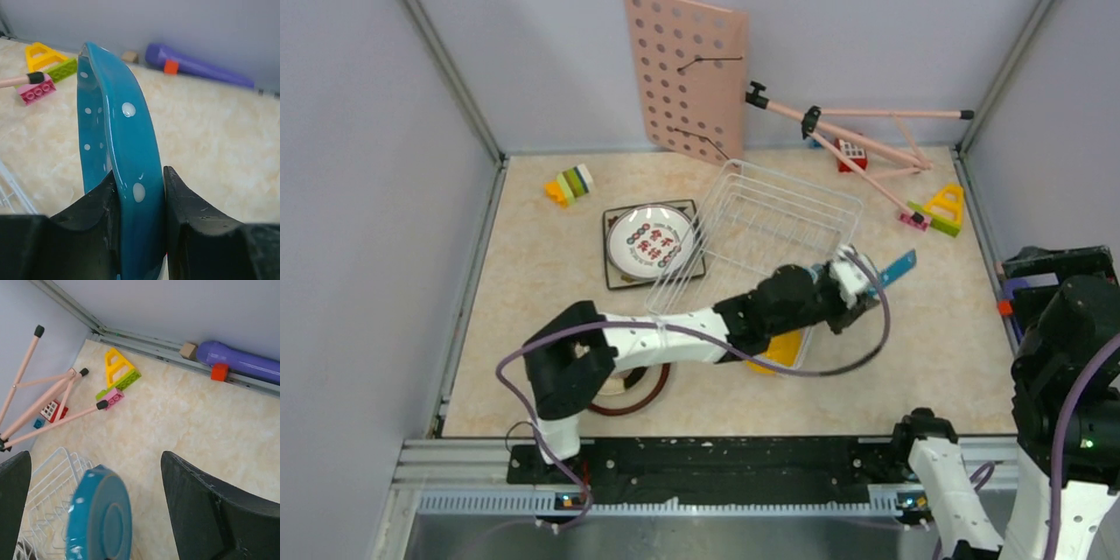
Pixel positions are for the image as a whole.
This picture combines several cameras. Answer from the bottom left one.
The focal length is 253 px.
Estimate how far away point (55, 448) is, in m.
0.77
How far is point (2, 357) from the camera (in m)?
0.69
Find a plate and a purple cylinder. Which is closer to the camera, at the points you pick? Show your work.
Plate: pixel (103, 519), depth ~ 34.1 cm
Purple cylinder: pixel (263, 367), depth ~ 45.7 cm
Compare the depths: 34.1 < 45.7
Closer to the camera: plate
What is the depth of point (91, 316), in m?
0.78
